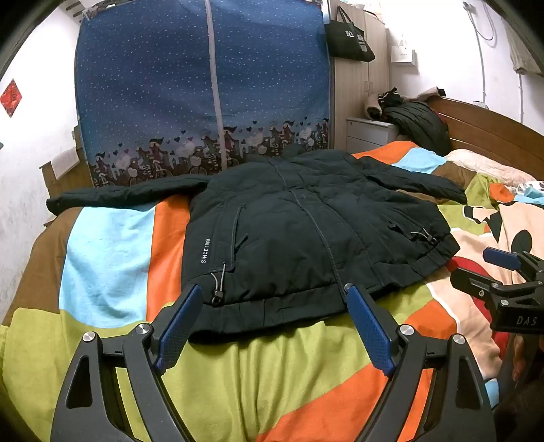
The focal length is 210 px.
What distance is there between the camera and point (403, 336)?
0.067 metres

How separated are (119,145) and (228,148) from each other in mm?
598

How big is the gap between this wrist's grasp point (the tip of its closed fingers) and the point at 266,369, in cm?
13.2

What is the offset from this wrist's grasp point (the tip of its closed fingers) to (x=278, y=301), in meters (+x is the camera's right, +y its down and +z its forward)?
(0.007, 0.055, 0.120)

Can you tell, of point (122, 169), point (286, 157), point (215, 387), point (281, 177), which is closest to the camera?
point (215, 387)

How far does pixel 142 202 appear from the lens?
414 millimetres

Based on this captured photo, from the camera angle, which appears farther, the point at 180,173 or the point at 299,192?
the point at 180,173

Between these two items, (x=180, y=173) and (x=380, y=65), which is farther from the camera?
(x=380, y=65)

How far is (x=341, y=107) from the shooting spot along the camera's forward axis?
126.0cm

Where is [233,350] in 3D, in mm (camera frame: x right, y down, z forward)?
(-45, 138, 207)

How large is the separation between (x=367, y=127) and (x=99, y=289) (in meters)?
1.524

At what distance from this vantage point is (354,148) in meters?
1.365

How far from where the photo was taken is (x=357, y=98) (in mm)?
1253

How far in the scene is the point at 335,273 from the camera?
0.887 feet

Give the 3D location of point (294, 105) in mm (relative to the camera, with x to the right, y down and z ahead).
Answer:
(129, -725, 1072)

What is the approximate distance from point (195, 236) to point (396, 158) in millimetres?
867

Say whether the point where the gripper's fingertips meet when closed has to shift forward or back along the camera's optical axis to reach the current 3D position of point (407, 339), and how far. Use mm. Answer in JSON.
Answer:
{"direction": "back", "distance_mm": 66}

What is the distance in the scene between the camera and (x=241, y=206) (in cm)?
41.4

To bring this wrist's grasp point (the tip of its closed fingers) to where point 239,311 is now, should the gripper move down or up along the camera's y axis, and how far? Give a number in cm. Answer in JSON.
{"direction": "down", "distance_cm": 6.4}

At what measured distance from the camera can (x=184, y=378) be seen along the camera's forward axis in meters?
0.168

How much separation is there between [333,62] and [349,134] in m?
0.565

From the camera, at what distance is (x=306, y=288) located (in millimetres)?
262

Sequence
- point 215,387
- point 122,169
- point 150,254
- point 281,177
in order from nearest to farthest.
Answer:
point 215,387, point 150,254, point 281,177, point 122,169

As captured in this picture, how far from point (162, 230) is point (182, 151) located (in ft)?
2.332

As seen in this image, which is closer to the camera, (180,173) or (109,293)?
(109,293)

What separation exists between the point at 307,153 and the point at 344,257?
1.693 feet

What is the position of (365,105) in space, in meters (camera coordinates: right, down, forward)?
(0.649, -0.869, 1.172)
